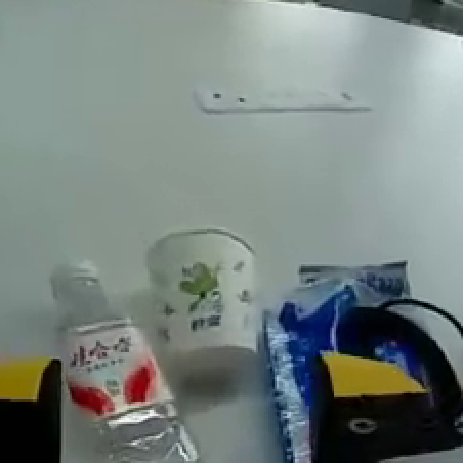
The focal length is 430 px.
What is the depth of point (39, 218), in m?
0.348
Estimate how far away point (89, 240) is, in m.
0.338
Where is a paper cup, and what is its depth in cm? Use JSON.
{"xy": [203, 285], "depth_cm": 24.6}
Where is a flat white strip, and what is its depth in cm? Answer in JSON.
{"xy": [283, 103], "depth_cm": 59.1}
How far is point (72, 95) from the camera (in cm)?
52.3
